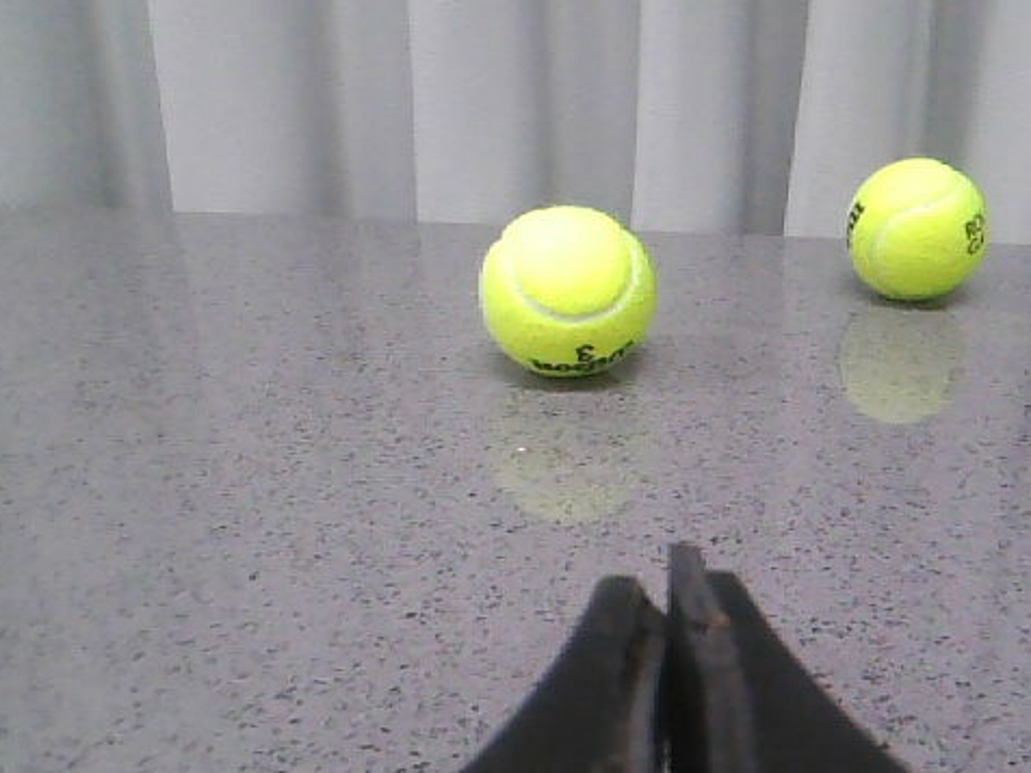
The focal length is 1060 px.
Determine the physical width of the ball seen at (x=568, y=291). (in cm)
6.4

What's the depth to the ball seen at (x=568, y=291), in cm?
37.2

